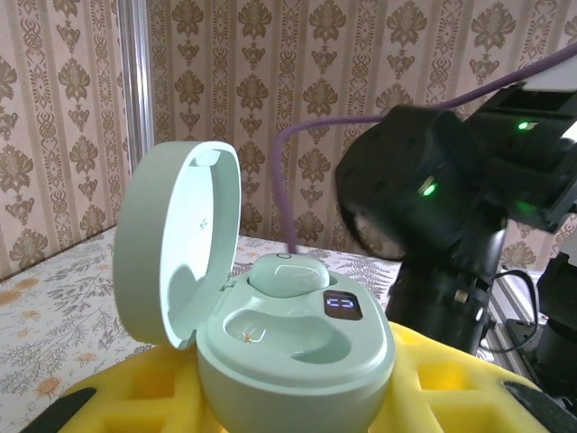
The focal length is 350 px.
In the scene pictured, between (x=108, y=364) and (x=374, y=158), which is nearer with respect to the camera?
(x=374, y=158)

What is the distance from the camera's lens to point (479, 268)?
20.6 centimetres

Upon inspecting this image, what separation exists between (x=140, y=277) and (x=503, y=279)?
28.69 inches

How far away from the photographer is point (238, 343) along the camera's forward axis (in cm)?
6.2

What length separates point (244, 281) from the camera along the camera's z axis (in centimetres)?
9.1

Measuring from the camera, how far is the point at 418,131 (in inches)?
6.86

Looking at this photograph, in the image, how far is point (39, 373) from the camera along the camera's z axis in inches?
14.61

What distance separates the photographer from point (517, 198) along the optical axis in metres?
0.197

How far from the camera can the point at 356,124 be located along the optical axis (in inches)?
27.28

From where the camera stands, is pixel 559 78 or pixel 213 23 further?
pixel 213 23

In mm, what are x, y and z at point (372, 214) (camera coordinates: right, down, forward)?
(40, -1, 173)

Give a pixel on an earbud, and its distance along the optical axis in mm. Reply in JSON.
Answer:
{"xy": [287, 271], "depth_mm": 89}

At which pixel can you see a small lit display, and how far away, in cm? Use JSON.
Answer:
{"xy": [343, 305], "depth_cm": 8.0}

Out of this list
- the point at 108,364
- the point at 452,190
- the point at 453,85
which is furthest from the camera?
the point at 453,85

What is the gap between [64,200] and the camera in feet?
2.097

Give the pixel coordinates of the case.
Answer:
[288, 352]

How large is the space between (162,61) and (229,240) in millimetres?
768

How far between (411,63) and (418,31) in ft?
0.176

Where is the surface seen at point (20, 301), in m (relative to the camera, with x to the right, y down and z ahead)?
(-0.378, 0.118, 0.485)

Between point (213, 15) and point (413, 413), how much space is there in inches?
30.88
